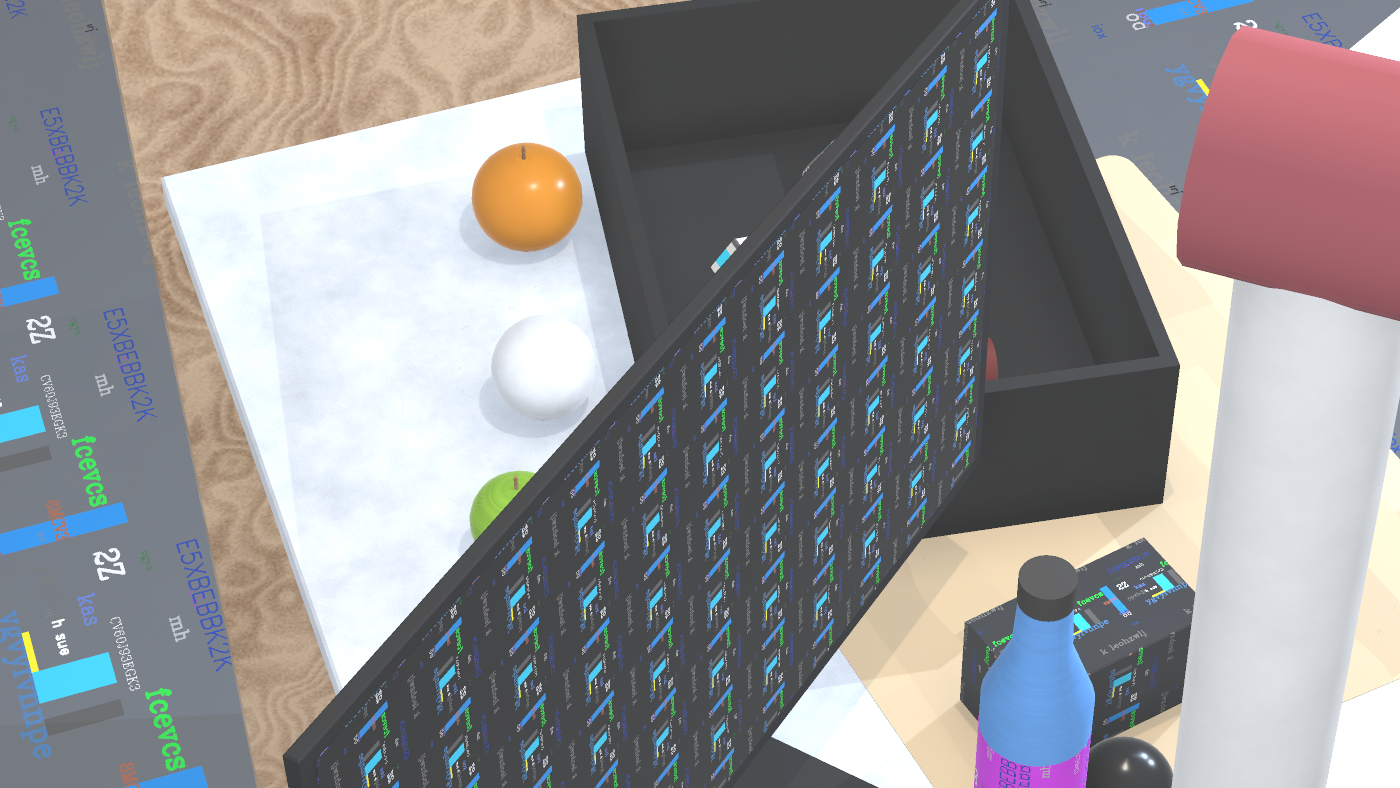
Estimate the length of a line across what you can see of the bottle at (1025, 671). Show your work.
Actual size ≈ 5.1 cm
Edges: (989, 669), (1088, 676)
Apparent size = √((1088 - 989)² + (676 - 669)²) = 99 px
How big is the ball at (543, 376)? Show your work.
Actual size ≈ 6.5 cm
Edges: (543, 315), (543, 419)
Apparent size = 419 - 315 = 104 px
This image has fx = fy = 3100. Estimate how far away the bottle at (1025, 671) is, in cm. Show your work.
Depth = focal length · actual size / apparent size = 3100 · 5.1 / 99 = 159.7 cm
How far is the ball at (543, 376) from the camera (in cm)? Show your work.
Depth = focal length · actual size / apparent size = 3100 · 6.5 / 104 = 193.8 cm
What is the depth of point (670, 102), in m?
2.131
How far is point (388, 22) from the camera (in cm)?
219.9
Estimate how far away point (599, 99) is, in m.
2.013
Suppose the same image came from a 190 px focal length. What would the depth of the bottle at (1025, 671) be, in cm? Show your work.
Depth = focal length · actual size / apparent size = 190 · 5.1 / 99 = 9.8 cm
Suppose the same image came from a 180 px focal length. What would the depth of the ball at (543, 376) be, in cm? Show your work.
Depth = focal length · actual size / apparent size = 180 · 6.5 / 104 = 11.2 cm
